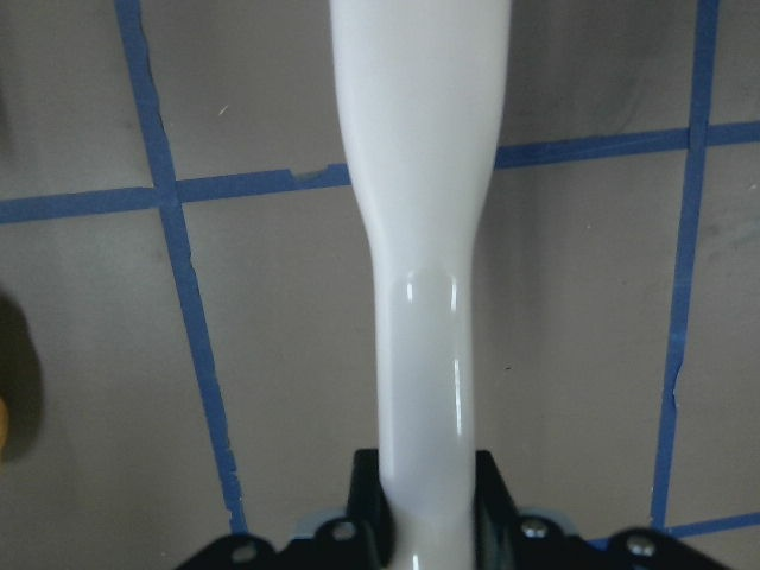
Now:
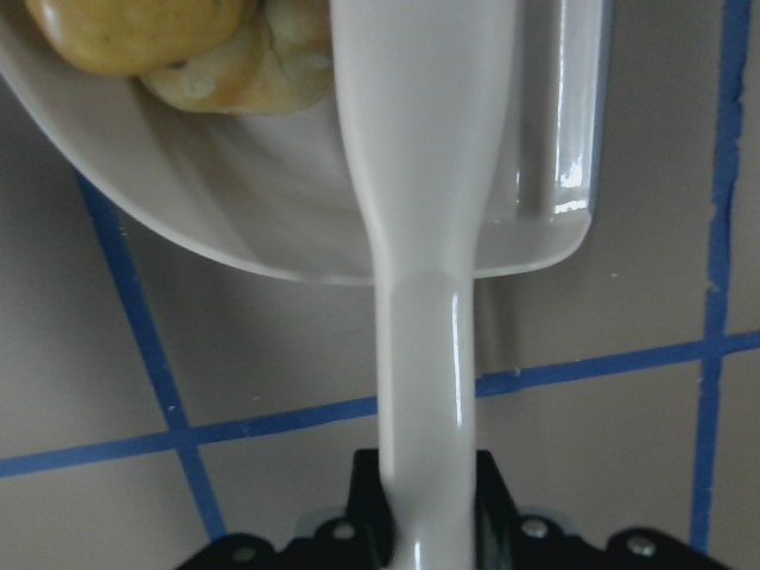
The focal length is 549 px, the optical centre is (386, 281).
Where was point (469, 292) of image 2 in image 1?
moved
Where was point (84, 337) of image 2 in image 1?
out of view
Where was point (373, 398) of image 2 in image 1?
out of view
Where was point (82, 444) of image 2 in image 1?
out of view
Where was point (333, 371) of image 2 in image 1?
out of view
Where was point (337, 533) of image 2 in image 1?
on the gripper
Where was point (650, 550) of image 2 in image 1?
on the gripper
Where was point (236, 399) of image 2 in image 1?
out of view
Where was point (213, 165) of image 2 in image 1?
out of view
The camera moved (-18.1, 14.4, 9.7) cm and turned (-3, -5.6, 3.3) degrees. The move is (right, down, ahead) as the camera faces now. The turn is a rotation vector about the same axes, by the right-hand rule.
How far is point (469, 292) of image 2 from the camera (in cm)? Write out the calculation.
Same point in image 1: it moved, so can't triangulate
Depth by eye ≈ 11.1 cm
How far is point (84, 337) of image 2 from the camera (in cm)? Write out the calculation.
Same point in image 1: out of view, so can't triangulate
Depth by eye ≈ 22.8 cm
